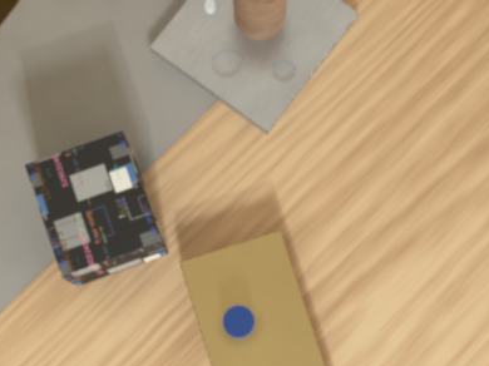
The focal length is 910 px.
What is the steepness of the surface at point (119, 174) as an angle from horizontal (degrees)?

0 deg

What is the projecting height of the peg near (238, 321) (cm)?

2 centimetres

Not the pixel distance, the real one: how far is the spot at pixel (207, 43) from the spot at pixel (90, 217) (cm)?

18 centimetres

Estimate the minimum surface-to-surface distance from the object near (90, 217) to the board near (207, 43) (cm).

7 centimetres

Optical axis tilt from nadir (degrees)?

13 deg

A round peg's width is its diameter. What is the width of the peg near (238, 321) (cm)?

2 centimetres

